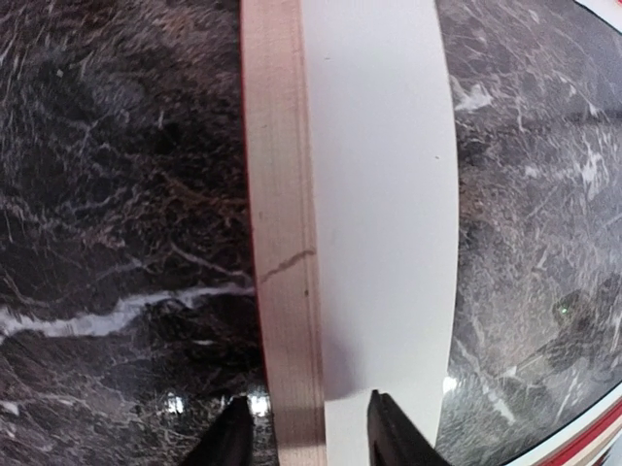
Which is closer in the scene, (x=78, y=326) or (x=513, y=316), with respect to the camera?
(x=78, y=326)

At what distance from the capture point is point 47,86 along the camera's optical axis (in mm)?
77

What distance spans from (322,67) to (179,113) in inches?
1.73

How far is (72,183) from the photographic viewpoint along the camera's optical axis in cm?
8.4

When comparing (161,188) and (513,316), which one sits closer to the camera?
(161,188)

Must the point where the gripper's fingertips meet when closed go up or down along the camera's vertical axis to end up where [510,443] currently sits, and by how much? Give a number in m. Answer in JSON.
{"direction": "down", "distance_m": 0.066}

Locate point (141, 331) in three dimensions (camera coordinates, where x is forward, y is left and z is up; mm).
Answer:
(94, 51, -31)

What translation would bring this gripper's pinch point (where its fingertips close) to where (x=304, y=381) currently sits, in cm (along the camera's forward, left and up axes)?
(0.4, 0.2, 0.9)

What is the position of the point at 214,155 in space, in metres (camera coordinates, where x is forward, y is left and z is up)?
(0.092, 0.025, 0.023)

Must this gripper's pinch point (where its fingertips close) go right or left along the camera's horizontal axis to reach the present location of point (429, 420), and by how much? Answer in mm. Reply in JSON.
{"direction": "right", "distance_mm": 51}

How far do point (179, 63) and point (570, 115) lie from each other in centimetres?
17.1

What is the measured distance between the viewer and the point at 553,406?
0.145 meters

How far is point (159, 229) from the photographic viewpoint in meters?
0.091

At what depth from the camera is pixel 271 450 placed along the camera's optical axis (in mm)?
108

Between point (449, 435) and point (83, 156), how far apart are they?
183mm

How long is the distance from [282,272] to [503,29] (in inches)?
5.35

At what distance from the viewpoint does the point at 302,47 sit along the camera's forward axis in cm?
8.6

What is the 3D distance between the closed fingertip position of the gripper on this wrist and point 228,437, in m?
0.029

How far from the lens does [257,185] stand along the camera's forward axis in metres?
0.086

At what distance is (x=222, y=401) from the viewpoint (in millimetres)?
102

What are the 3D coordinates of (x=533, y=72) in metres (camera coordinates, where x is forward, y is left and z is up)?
(0.112, -0.103, 0.072)

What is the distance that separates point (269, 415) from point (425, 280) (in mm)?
72

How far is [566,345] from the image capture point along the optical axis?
138 millimetres

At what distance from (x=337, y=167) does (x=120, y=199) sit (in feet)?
0.212
